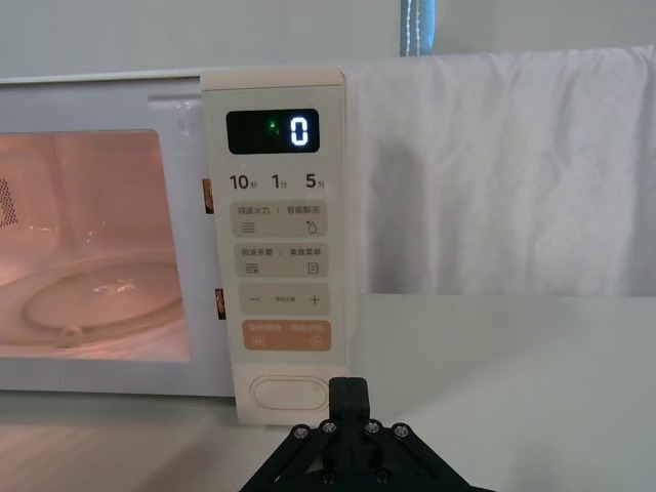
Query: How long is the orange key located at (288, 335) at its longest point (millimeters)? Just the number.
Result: 59
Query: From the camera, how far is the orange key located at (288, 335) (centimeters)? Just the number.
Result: 26.9
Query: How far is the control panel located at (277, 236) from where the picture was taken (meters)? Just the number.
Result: 0.249
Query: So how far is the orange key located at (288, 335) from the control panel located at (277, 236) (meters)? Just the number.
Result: 0.069
